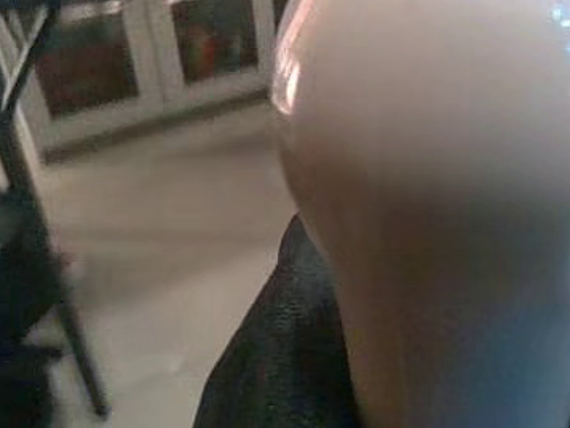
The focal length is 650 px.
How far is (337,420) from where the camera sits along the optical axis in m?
0.06

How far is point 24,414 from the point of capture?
0.94 m

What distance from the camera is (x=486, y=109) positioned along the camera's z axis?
0.05 m

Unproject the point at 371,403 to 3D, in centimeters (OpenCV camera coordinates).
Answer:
(0.8, 1.6, 5.7)

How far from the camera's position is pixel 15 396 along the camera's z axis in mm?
941

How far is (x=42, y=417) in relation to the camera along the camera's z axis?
0.95 m

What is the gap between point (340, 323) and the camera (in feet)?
0.21

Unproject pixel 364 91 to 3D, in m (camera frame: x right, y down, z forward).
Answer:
(0.006, -0.010, 0.051)

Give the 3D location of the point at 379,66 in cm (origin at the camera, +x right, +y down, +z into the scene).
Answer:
(0.7, -1.2, 5.0)

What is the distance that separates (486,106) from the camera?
0.05m

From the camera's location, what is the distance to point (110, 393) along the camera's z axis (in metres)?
1.07

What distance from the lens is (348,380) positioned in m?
0.06
